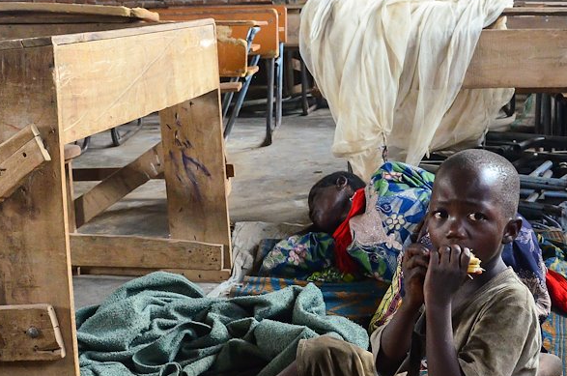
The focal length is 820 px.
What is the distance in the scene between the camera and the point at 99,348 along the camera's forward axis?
2.37 m

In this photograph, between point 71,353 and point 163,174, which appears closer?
point 71,353

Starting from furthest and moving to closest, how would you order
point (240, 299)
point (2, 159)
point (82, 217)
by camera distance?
point (82, 217)
point (240, 299)
point (2, 159)

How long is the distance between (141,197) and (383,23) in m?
1.86

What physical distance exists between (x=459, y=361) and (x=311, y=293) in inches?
42.1

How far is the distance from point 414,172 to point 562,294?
0.73 meters

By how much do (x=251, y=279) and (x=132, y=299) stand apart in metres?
0.66

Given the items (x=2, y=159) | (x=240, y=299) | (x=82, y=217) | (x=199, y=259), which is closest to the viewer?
(x=2, y=159)

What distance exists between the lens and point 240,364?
7.61ft

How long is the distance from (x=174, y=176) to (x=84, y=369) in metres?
1.13

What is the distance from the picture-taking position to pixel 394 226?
2.93m

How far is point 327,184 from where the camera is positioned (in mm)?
3449

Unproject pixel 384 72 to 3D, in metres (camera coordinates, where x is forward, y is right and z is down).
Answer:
(3.59, 0.45, -0.50)

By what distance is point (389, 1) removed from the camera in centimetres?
368

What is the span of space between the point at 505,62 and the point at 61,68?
2.27 m

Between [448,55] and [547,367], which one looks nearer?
[547,367]

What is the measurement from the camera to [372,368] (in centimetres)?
179

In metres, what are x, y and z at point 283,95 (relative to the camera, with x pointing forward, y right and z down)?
(9.27, 0.01, -1.04)

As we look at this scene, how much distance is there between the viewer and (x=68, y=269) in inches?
75.4

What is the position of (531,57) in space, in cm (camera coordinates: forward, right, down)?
(356, 110, -58)

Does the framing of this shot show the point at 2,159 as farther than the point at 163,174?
No

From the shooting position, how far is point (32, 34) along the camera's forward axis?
293 centimetres

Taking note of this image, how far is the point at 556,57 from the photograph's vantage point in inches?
139
